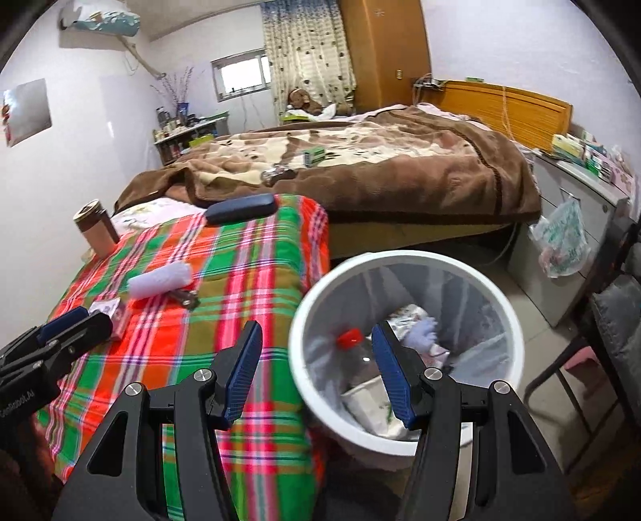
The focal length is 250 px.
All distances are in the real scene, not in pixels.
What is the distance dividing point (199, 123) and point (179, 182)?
1.703 m

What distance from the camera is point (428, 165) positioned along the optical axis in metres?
0.664

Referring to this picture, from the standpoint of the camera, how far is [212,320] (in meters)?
0.256

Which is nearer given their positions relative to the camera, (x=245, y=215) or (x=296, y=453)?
(x=296, y=453)

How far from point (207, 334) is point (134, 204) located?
2.936ft

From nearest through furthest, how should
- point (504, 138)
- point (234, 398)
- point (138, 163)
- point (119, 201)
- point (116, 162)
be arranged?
point (234, 398) → point (504, 138) → point (119, 201) → point (116, 162) → point (138, 163)

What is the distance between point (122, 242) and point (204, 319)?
0.434 m

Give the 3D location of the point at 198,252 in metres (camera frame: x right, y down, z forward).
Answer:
(-0.190, -0.022, 0.373)

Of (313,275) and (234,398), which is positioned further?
(313,275)

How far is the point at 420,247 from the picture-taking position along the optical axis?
2.542 feet

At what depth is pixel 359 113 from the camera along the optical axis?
220.5 centimetres

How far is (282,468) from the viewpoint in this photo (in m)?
0.134

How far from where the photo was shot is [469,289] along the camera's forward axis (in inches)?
10.03

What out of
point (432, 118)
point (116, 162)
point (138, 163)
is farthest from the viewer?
point (138, 163)

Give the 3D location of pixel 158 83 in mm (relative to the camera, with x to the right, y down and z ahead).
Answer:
(-1690, -1970, 1702)

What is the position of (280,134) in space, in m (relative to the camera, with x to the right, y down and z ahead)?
(-0.213, -0.832, 1.399)

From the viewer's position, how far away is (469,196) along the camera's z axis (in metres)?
0.638

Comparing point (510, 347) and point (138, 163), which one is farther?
point (138, 163)

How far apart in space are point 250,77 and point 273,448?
9.726 ft

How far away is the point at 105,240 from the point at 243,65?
2.602 meters

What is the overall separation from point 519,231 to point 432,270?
2.666 feet

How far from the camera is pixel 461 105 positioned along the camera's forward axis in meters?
1.193

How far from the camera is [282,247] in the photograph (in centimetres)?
34.7
